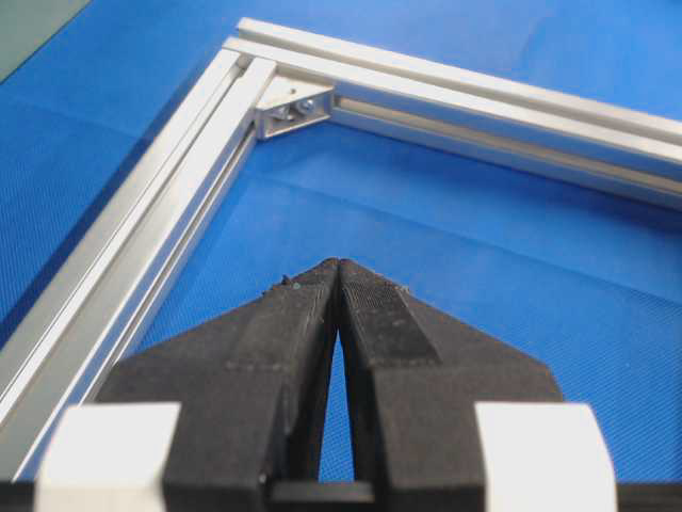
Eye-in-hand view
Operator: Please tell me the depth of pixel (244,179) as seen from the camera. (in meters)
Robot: 0.31 m
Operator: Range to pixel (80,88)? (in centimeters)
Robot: 35 cm
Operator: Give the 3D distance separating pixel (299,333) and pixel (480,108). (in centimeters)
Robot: 24 cm
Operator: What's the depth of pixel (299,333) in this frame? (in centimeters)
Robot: 9 cm
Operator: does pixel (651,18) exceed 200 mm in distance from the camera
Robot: yes
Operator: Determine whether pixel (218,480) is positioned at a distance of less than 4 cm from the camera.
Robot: no
